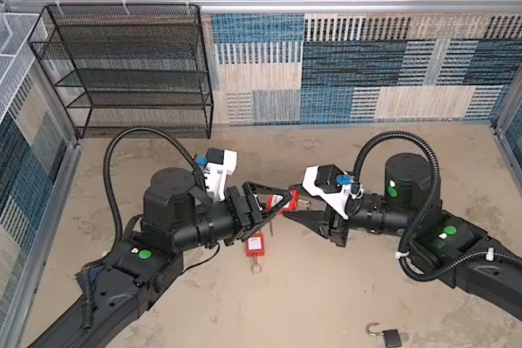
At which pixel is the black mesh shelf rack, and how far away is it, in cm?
(102, 59), 110.5 cm
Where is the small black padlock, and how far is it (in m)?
(391, 337), 0.858 m
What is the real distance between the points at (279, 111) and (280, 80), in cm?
10.5
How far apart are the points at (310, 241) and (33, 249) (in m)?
0.650
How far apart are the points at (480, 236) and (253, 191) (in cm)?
30.9
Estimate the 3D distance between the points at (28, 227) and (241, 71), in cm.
63.0
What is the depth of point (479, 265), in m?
0.535
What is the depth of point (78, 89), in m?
1.155
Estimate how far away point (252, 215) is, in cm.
63.9
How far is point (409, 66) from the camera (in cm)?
115.9
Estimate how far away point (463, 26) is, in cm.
106.6
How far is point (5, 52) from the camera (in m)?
0.907
